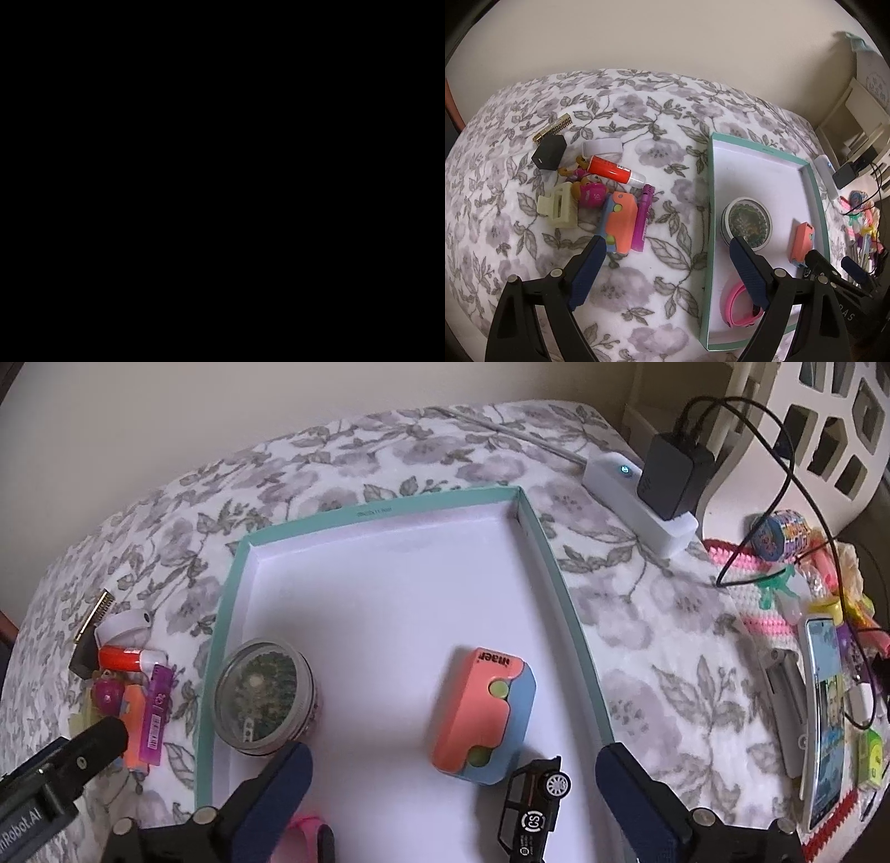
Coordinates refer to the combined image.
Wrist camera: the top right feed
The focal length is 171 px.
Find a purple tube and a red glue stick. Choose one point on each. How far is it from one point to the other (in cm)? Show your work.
Purple tube: pixel (643, 220), depth ≈ 19.1 cm
Red glue stick: pixel (615, 170), depth ≈ 19.8 cm
Offset in the image plane ≈ 6.8 cm
Depth offset = 19.8 − 19.1 = 0.7 cm
Straight-line distance = √(offset in the image plane² + depth offset²) = √(6.8² + 0.7²) = 6.8 cm
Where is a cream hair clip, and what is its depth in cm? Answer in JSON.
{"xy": [559, 207], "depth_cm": 17.8}
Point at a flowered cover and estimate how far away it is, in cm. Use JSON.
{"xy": [640, 111], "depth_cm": 29.5}
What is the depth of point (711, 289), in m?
0.15
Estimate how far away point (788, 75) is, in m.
0.32
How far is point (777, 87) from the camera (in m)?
0.37
